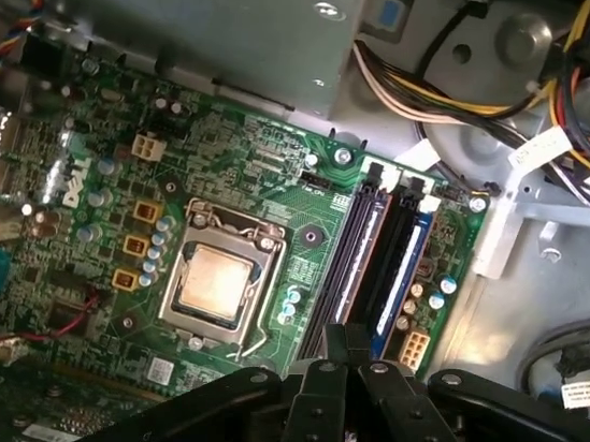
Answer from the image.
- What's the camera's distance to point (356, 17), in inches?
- 3.3 in
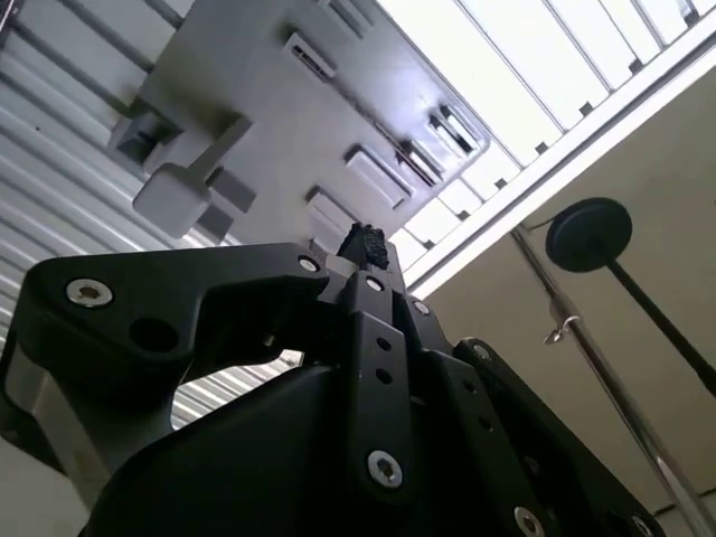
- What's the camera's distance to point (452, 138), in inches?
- 12.3 in
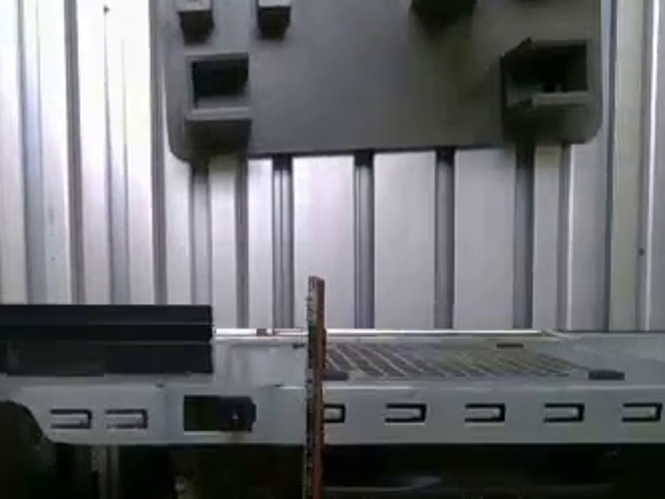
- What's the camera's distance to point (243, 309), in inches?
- 14.9 in
